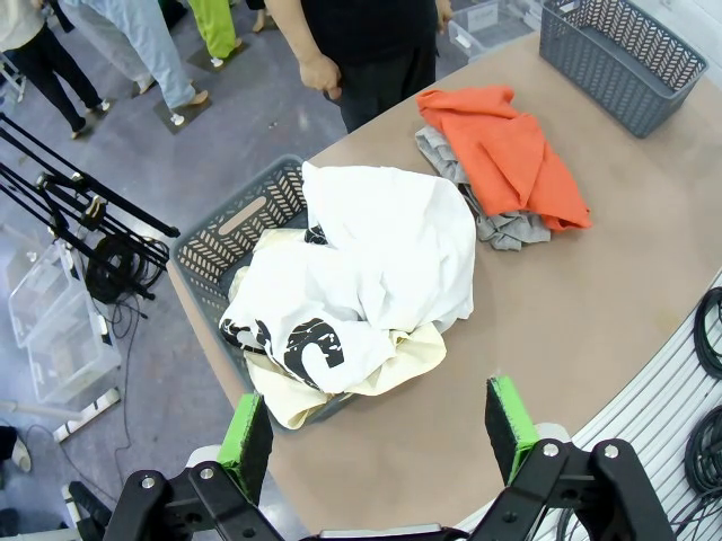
camera to the black-and-white patterned cloth garment at <295, 345> distance pls
About 16.1 inches
what is distance of the pale yellow cloth garment at <402, 358> to the camera
About 16.0 inches
What's the range from the camera to the spot at <461, 251>?
About 17.8 inches
Is it the spot at <53, 86> or the spot at <560, 392> that's closer to the camera?
The spot at <560, 392>
Is the distance from the camera to the spot at <126, 59> smaller than the distance from the camera to the plain white cloth garment at <395, 236>? Write 1 for yes and 0 for no.
0
How do the spot at <447, 378> and the spot at <313, 18> compare, which is closer to the camera?
The spot at <447, 378>
Where along the depth axis is the spot at <448, 114>, counting from the camera?
About 22.9 inches
